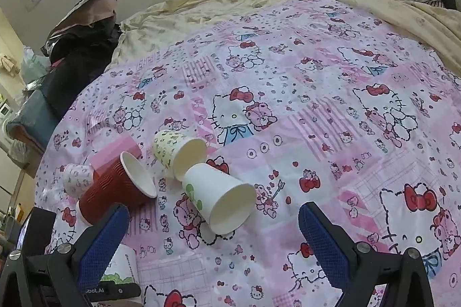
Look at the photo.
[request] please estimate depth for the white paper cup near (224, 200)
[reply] It's 216 millimetres away.
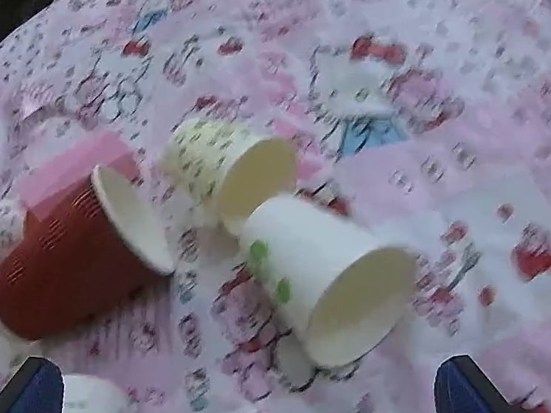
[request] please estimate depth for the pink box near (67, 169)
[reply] It's 340 millimetres away.
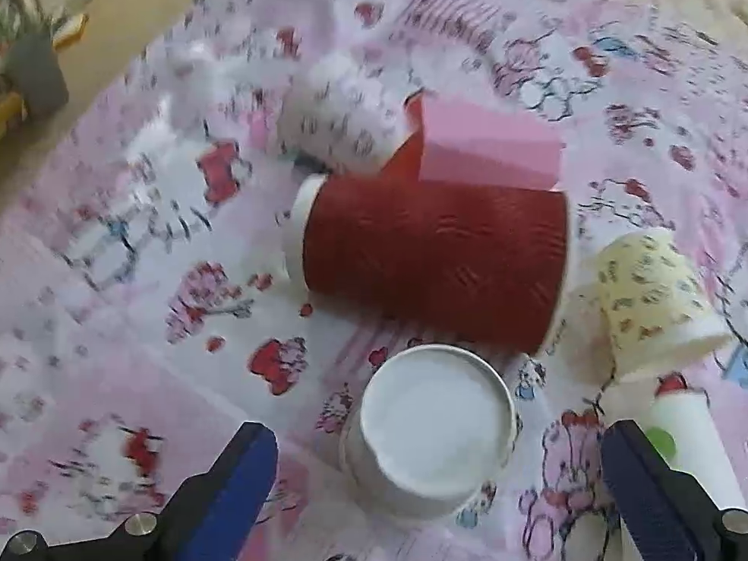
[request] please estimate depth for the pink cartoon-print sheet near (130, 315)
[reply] It's 224 millimetres away.
